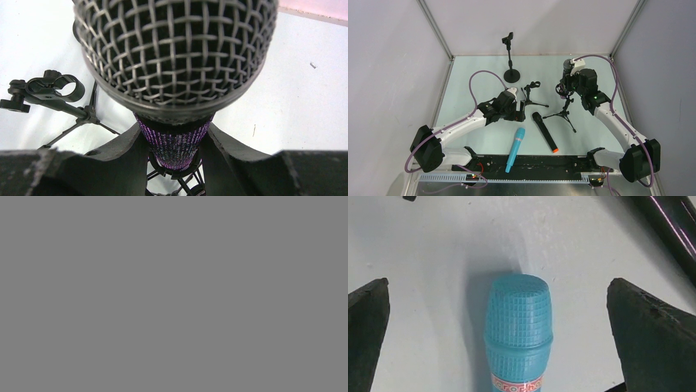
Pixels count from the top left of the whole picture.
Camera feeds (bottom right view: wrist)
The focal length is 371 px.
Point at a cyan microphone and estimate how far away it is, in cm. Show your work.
Position in the image: (518, 353)
Edges: (487, 359), (548, 359)
Size in pixels = 548 − 487 = 61 px
Physical size ≈ 3.8 cm
Depth = focal length × physical size / size in pixels = 371 × 3.8 / 61 = 23.1 cm
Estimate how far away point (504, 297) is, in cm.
22.2
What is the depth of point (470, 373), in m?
0.266
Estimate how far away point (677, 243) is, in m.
0.253
